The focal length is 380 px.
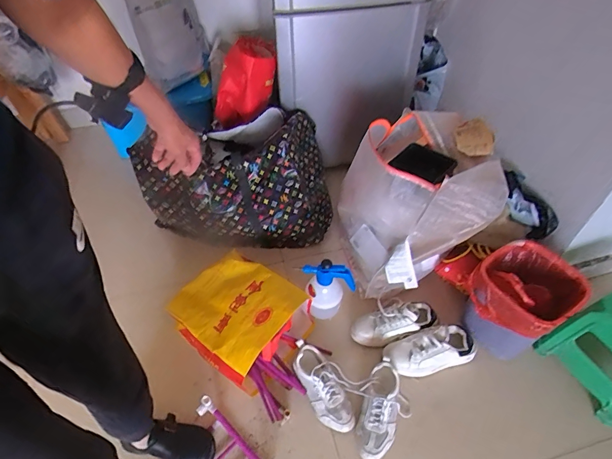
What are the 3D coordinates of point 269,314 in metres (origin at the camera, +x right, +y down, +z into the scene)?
(-0.105, 0.247, 1.100)

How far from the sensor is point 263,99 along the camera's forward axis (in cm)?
151.8

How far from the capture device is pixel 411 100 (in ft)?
6.369

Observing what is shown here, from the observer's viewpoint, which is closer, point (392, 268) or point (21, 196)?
point (21, 196)

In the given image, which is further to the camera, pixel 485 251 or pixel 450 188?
pixel 485 251

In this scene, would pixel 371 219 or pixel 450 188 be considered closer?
pixel 450 188

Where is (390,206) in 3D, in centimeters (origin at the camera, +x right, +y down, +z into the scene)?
(25.7, -7.0, 115.2)

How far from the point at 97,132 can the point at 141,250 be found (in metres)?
0.666

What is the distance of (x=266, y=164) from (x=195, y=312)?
53.8 centimetres

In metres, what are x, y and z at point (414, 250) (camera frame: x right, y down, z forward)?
(0.344, 0.067, 1.205)

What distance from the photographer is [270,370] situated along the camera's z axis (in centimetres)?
114.0

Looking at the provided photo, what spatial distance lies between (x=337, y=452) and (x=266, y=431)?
202mm

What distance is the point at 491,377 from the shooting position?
1.206 m

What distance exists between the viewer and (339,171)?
69.54 inches

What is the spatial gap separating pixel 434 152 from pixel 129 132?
1.412 m

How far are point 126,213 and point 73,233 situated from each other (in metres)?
1.689

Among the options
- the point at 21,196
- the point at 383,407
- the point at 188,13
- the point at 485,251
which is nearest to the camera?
the point at 21,196

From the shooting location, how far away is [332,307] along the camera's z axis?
120.0cm

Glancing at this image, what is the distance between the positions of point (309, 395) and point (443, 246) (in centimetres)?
59.4

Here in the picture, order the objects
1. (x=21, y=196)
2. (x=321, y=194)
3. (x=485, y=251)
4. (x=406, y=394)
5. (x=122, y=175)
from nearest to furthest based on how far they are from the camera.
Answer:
(x=21, y=196) < (x=406, y=394) < (x=485, y=251) < (x=321, y=194) < (x=122, y=175)

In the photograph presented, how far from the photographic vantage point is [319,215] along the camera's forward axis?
1.500m

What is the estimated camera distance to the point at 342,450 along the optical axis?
3.348ft

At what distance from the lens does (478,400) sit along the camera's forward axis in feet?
3.840
